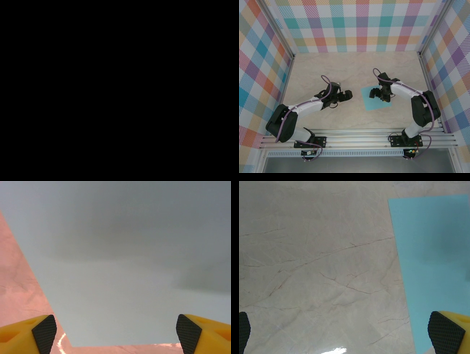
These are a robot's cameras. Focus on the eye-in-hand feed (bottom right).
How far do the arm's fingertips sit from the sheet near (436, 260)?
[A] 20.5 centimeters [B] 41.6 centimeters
A
